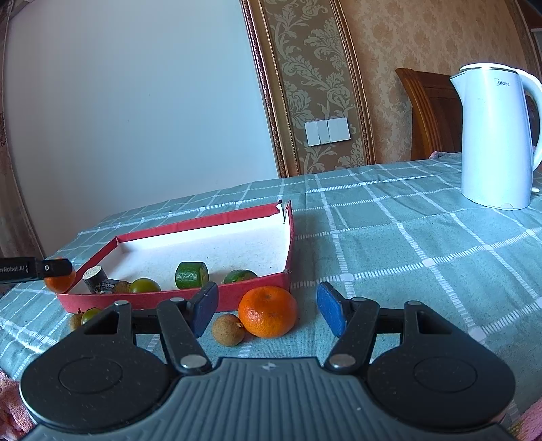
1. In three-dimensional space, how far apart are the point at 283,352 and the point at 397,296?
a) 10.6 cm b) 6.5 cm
a) 10.6 cm
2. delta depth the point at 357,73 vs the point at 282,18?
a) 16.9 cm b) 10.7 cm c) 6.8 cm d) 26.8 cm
b) 10.7 cm
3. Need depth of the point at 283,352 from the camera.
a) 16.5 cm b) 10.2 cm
a) 16.5 cm
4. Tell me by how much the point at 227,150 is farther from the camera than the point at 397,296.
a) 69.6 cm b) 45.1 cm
a) 69.6 cm
